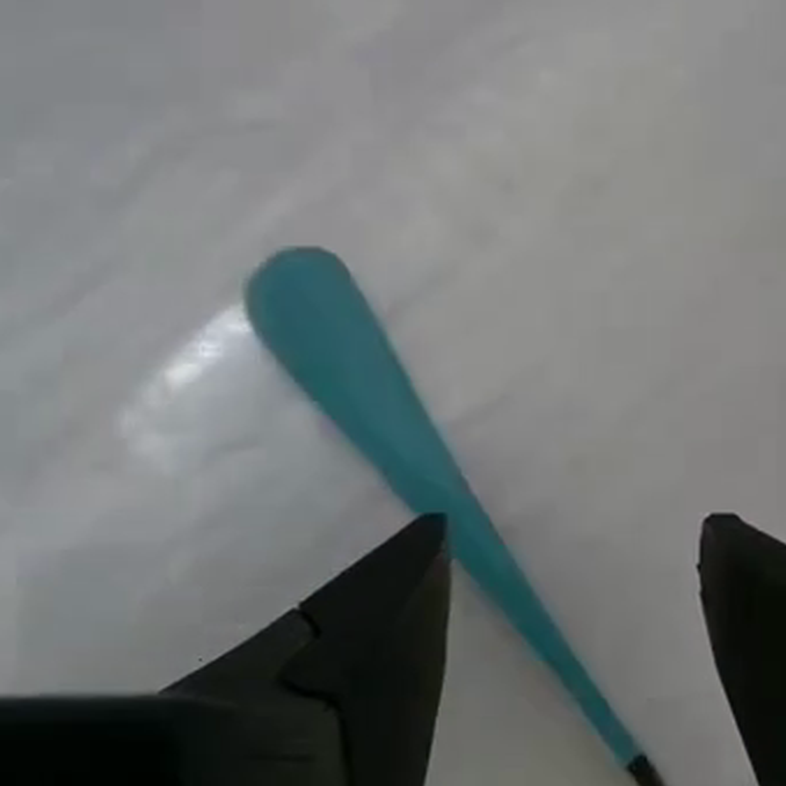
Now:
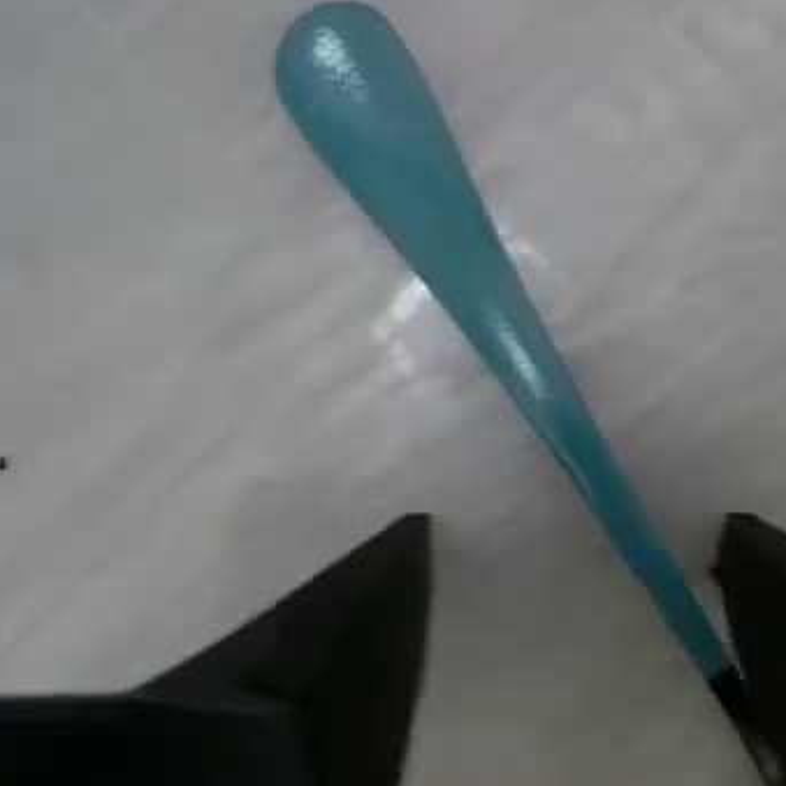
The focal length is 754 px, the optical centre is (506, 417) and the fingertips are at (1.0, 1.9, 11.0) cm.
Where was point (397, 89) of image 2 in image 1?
[350, 314]
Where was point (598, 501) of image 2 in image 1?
[527, 635]
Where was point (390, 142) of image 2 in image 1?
[346, 353]
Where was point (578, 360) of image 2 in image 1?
[506, 526]
